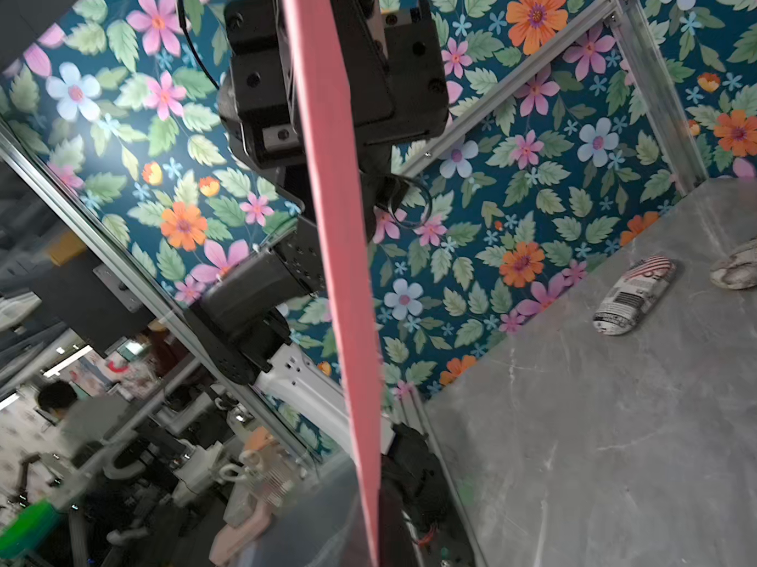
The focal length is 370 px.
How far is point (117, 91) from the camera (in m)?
0.67
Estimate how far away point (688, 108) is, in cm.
71.7
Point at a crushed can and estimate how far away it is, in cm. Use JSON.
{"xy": [632, 300], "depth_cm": 59.0}
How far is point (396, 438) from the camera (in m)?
0.52
